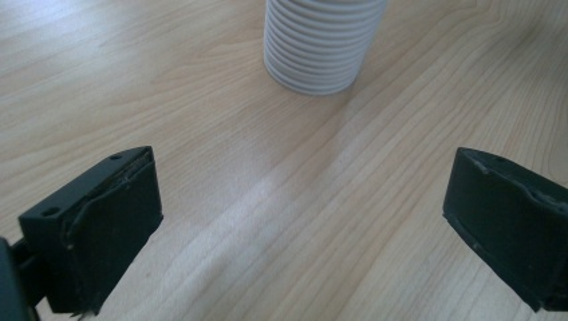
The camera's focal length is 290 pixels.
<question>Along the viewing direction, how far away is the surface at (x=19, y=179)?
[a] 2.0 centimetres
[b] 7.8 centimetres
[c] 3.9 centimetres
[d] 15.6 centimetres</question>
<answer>d</answer>
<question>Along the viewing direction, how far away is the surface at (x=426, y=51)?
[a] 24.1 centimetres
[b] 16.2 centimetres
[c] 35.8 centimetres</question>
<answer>a</answer>
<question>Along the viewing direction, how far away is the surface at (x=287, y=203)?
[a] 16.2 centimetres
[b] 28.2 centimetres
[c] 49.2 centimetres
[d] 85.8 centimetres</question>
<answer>a</answer>
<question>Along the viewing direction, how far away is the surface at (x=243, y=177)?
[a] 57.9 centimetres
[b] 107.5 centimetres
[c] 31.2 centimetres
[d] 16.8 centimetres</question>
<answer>d</answer>
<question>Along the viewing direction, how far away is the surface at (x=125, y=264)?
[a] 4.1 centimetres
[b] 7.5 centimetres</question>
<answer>b</answer>
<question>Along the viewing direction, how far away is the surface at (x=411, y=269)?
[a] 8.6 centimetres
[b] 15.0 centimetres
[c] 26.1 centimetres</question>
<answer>b</answer>
